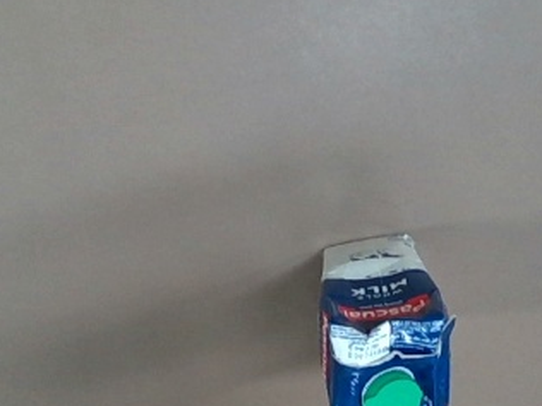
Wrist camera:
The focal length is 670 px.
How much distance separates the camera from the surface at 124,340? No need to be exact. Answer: ~0.57m.
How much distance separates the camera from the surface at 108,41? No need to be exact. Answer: ~0.53m.
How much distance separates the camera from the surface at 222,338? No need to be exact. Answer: ~0.56m.
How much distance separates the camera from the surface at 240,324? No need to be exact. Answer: ~0.56m.
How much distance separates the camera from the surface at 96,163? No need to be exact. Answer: ~0.54m.
